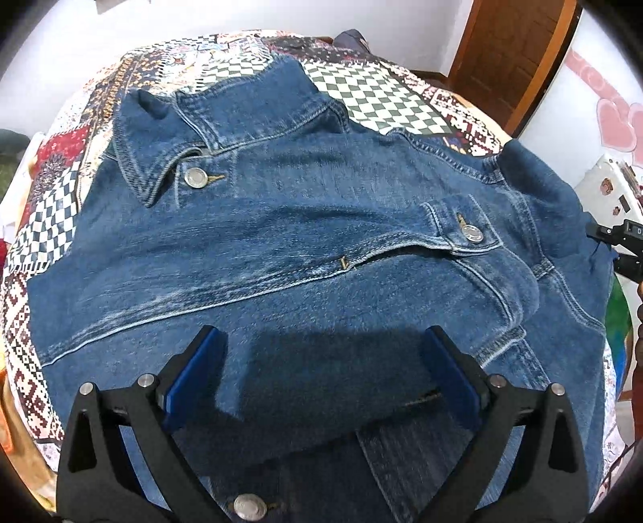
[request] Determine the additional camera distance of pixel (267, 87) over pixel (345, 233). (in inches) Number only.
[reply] 1.0
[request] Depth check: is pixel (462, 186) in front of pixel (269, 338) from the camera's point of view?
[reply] no
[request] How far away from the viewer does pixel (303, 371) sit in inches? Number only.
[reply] 4.1
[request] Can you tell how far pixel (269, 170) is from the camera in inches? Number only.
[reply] 6.4
